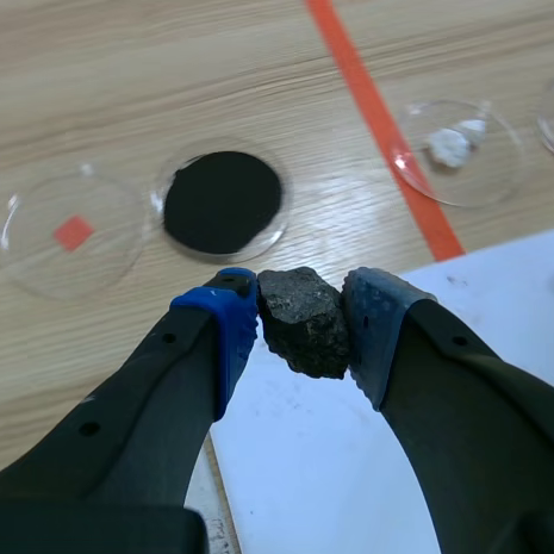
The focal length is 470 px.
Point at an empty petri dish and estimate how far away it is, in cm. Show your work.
Position in the image: (72, 234)
Edges: (3, 267), (143, 201)
Apparent span = sqrt((143 - 3)^2 + (267 - 201)^2) = 155 px
Real span ≈ 9.6 cm
Distance = focal length * real span / apparent span = 470 * 9.6 / 155 = 29.1 cm
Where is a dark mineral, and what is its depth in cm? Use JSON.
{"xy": [304, 330], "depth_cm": 13.6}
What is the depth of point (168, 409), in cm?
9.2
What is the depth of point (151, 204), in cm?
31.0
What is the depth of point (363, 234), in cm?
30.1
